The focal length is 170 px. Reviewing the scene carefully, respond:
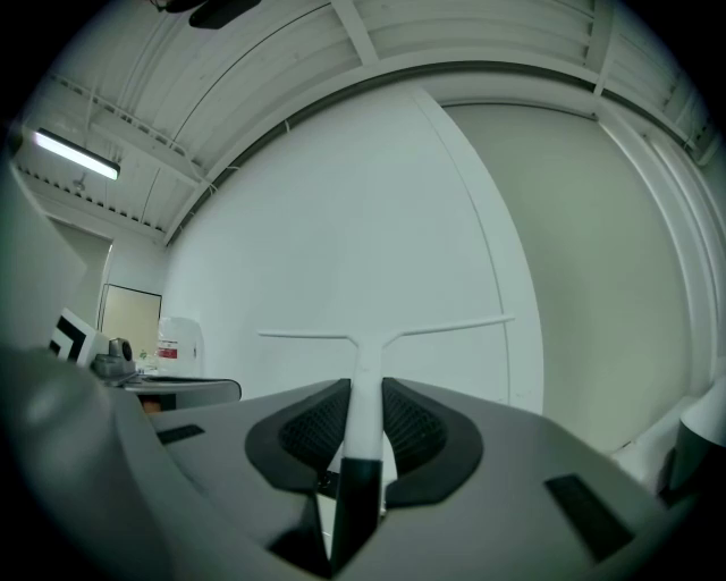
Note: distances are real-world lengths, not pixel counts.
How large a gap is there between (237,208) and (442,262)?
1.31 meters

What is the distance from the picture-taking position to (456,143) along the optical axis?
1.484 ft

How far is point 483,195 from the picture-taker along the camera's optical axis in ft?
1.27

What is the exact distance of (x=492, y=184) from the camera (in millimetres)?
383

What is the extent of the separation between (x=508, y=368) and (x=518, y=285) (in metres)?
0.19

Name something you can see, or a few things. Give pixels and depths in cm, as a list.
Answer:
- white T-shaped squeegee [366,379]: 10.3 cm

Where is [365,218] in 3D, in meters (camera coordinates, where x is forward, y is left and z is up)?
(0.515, -0.002, 0.231)

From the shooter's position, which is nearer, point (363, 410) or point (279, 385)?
point (363, 410)

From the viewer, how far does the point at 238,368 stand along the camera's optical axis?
24.29 inches

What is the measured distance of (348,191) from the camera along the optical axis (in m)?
0.57

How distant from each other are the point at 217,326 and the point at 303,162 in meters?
1.00

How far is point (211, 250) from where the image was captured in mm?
997

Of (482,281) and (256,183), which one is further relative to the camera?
(256,183)

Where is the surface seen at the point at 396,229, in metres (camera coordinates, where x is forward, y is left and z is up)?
(0.466, -0.089, 0.176)

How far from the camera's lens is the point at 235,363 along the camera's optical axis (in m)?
0.63

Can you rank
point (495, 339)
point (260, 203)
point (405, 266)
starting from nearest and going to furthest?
point (495, 339), point (405, 266), point (260, 203)

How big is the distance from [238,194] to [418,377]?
157.4 cm

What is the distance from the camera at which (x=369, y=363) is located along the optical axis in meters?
0.11
